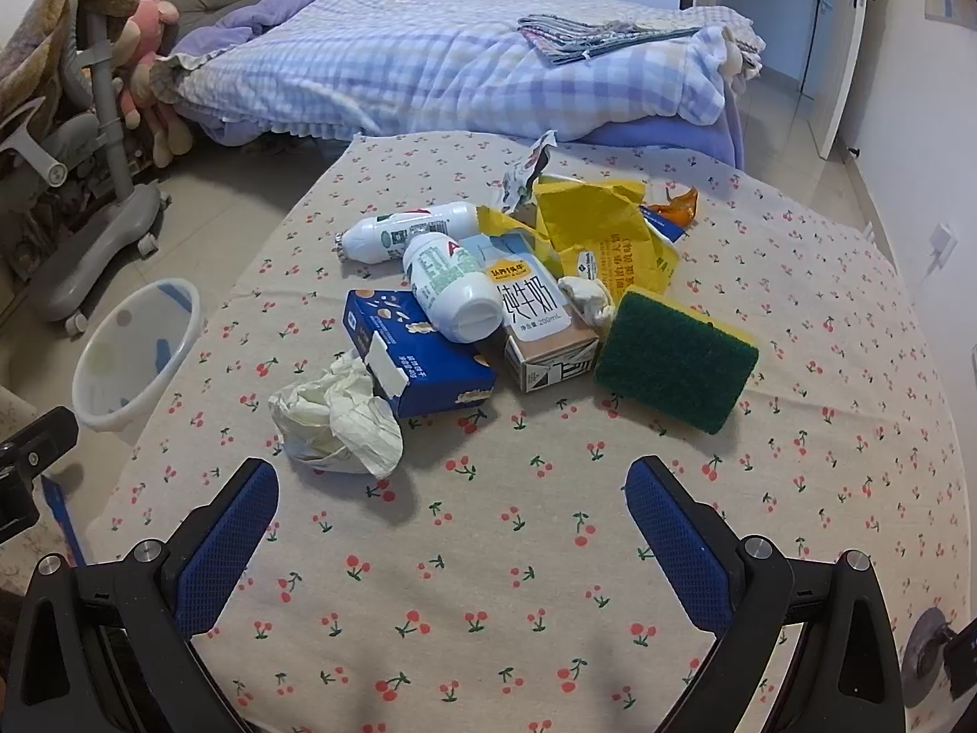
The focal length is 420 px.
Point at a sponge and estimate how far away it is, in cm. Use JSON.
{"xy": [667, 356], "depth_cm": 20.5}
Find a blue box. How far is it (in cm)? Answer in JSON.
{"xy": [423, 371], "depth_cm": 20.9}
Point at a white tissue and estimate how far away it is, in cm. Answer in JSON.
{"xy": [334, 423], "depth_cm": 19.7}
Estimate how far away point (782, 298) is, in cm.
28.6
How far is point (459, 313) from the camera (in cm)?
22.3
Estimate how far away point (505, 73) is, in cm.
44.1
